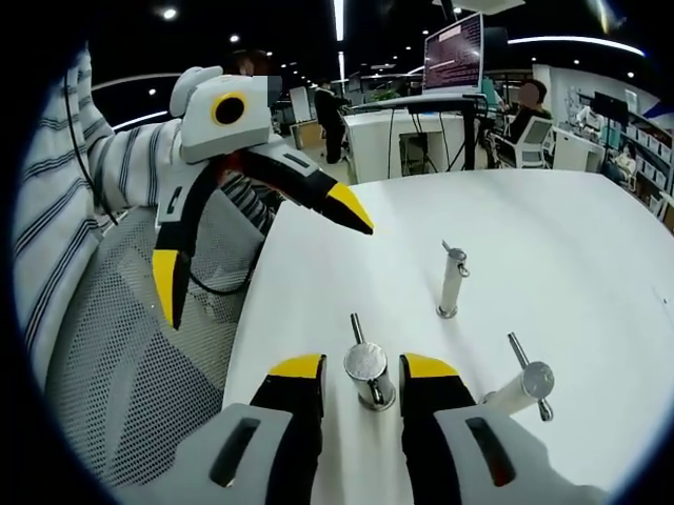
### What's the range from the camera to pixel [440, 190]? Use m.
Its depth is about 0.361m.

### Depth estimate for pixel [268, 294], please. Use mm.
233mm from the camera.

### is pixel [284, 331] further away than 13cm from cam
Yep

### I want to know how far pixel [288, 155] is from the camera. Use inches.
About 6.9in.

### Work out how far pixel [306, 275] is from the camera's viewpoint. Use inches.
Its depth is about 9.7in.

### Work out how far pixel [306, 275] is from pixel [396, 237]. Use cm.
It comes to 11.8cm.

